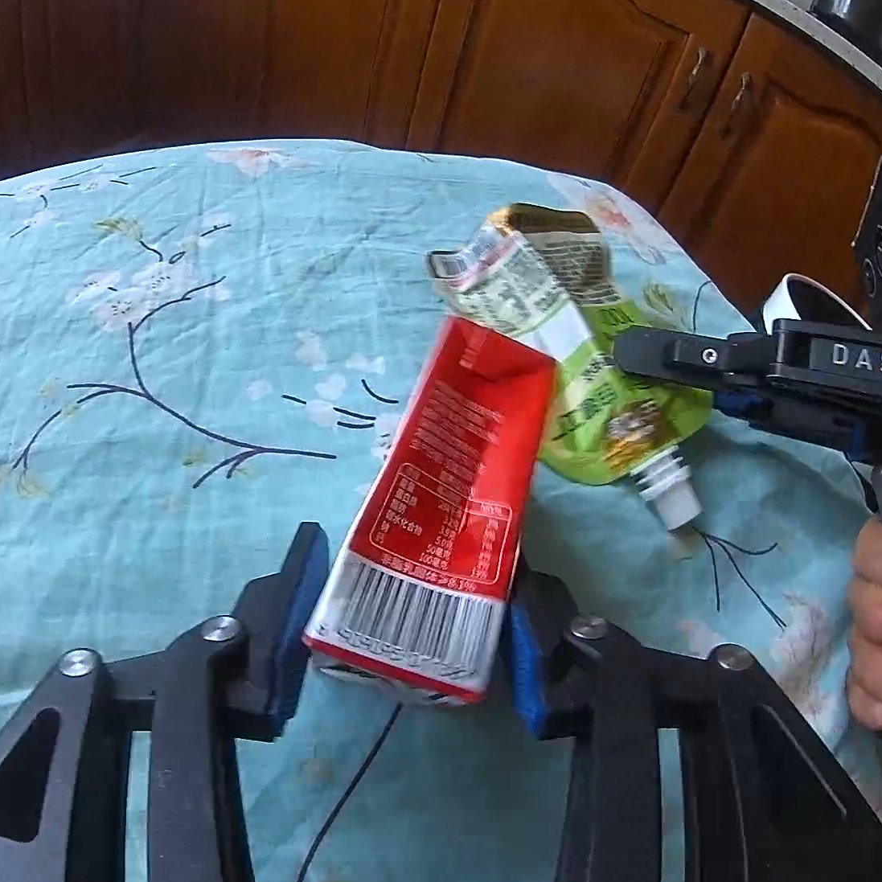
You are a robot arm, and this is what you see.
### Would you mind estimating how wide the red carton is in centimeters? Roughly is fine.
3 cm.

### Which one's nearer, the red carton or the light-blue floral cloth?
The red carton.

